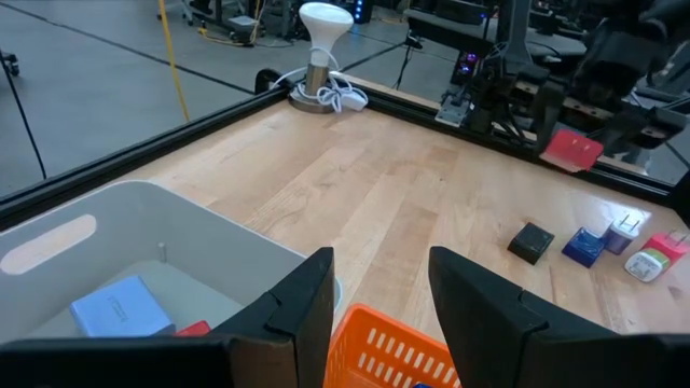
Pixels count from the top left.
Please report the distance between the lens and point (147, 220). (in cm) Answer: ~28.7cm.
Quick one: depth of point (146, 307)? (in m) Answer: ~0.241m.
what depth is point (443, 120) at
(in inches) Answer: ~26.8in.
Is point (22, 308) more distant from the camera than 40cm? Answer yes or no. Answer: No.
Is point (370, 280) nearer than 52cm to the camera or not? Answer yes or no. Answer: Yes.
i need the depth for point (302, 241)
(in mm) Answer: ~367mm.
